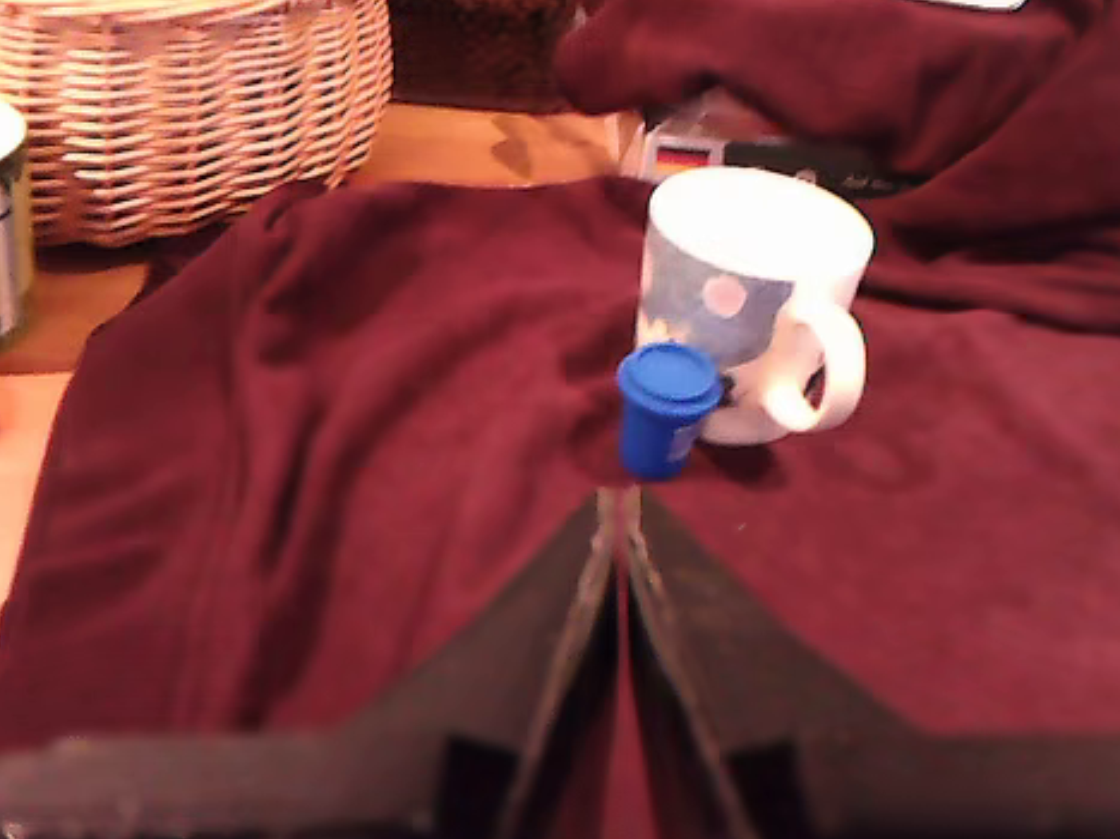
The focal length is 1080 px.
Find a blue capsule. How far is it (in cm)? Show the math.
Location: (663, 408)
Edge pixels: (670, 343), (670, 478)
Apparent size = 478 − 343 = 135 px
True size ≈ 4.8 cm
Depth = focal length × true size ÷ apparent size = 1080 × 4.8 ÷ 135 = 38.4 cm
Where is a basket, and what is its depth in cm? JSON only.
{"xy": [135, 61], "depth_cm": 41.1}
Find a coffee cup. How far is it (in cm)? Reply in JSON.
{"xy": [751, 300], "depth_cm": 37.5}
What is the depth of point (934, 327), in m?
0.492
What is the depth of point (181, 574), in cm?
31.9
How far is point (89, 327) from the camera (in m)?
0.425
